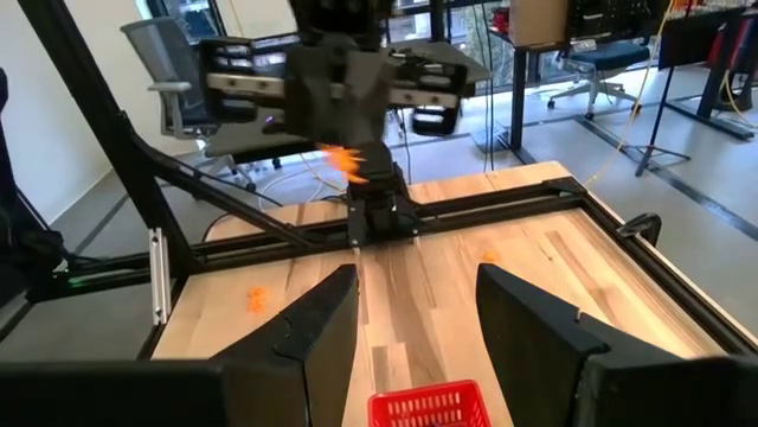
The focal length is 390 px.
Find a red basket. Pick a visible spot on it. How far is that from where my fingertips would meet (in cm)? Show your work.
Where the fingertips would meet: pixel (423, 278), depth ≈ 10.9 cm
Red basket: pixel (445, 405), depth ≈ 39.8 cm
Ahead = object depth - fingertip depth = 39.8 - 10.9 = 28.9 cm
Right of the fingertips ≈ 5.1 cm
Down from the fingertips ≈ 18.2 cm
Total distance = √(ahead² + right² + down²) = √(28.9² + 5.1² + 18.2²) = 34.5 cm
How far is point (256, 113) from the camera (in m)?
0.283
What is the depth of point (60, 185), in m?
2.811
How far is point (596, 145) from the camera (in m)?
2.674
